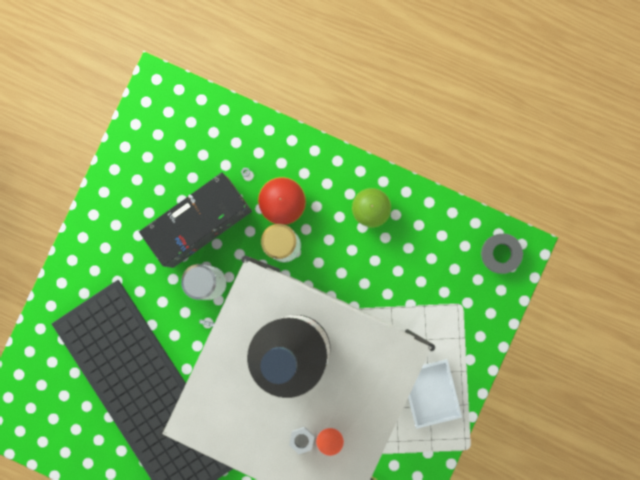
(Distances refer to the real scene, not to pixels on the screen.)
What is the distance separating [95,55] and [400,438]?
1287 mm

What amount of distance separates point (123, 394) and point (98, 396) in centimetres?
4.1

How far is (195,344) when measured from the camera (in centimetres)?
171.6

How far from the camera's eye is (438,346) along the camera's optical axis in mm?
1703

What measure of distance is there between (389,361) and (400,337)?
0.097ft

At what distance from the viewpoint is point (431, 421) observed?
5.558ft

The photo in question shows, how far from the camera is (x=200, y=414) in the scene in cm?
119.1

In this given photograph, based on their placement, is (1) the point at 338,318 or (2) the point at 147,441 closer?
(1) the point at 338,318

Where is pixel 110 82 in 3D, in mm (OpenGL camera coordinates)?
(-495, 373, -2496)

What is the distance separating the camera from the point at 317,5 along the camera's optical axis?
2.491 m

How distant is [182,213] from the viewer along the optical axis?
5.341 feet

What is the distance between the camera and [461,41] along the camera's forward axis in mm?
2476

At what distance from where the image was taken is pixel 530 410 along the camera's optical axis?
2.426 m

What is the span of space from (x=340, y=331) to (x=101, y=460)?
69.0cm

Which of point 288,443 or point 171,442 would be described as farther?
point 171,442

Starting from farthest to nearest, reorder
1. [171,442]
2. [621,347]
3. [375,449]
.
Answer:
[621,347], [171,442], [375,449]

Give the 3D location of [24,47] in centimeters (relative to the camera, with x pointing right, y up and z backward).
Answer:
(-70.2, 45.7, -250.7)
